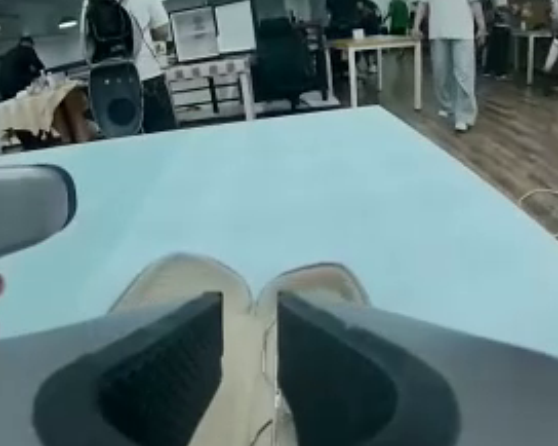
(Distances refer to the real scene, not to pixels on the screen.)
(1) The spot at pixel x=275, y=70 is how far from the spot at pixel x=3, y=27?
Solution: About 5.11 meters.
(2) Tell me how far it is between the spot at pixel x=232, y=155 and the spot at pixel x=52, y=11.
Solution: 5.43 meters or so.
(3) How far away from the viewer does the spot at pixel x=56, y=95 sit?
Solution: About 2.25 meters.
(4) i need the depth for the spot at pixel x=265, y=159
Solution: Maybe 0.47 meters.
(5) I want the one farther from the camera, the spot at pixel x=245, y=192 or the spot at pixel x=52, y=11.
Solution: I'd go with the spot at pixel x=52, y=11.
(6) What's the depth of the spot at pixel x=232, y=155 in this frame?
Solution: Around 0.50 meters.
